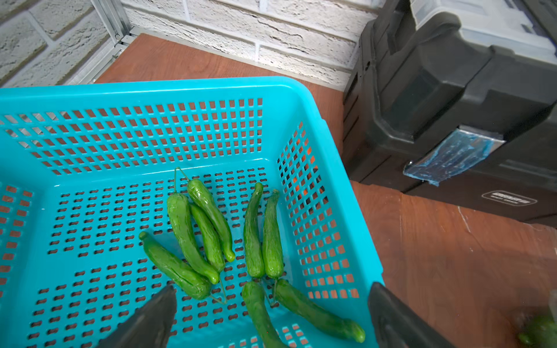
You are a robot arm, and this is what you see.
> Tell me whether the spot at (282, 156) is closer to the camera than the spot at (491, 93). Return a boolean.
False
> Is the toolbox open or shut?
The toolbox looks shut.
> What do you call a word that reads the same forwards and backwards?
A palindrome
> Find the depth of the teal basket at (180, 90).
0.195 m.
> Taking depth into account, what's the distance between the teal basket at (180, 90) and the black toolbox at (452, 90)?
0.238 m.
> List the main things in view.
Basket, green peppers, toolbox, brick-patterned wall, wood surface
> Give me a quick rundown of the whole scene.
A turquoise perforated plastic basket with several long green peppers in it sits on a reddish-brown wood surface. A black toolbox stands to its right, with a white brick-patterned wall behind. Dark, blurry gripper parts show at the bottom edge.
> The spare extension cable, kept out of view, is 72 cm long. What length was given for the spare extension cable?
72 cm
